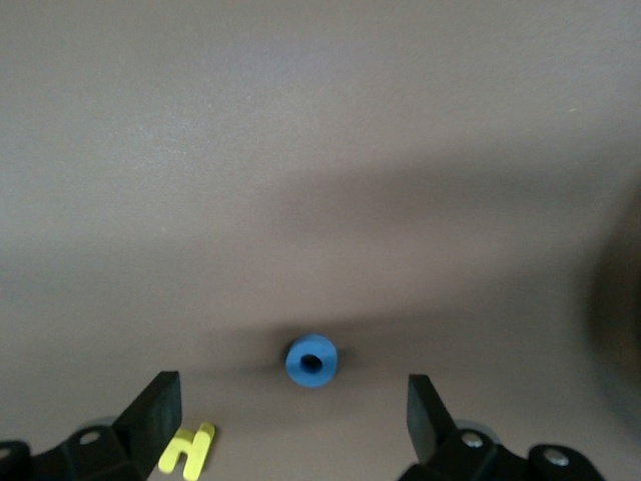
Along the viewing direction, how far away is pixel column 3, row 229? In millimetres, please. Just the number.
195
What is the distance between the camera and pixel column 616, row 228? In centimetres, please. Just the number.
16.9
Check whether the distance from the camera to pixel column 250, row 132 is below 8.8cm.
no
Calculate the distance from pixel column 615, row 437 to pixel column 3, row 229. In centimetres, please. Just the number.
32.4
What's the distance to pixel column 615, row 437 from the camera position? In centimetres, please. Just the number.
19.0
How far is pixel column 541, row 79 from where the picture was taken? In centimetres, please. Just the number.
16.0
